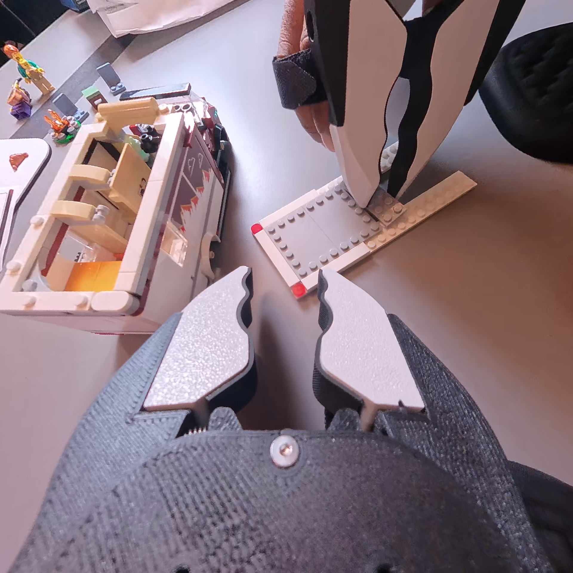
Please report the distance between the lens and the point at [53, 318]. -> 10.9 centimeters
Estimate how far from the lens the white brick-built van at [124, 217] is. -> 15.7 centimeters
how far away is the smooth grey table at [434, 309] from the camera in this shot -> 14.0 centimeters
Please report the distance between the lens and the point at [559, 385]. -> 11.8 centimeters
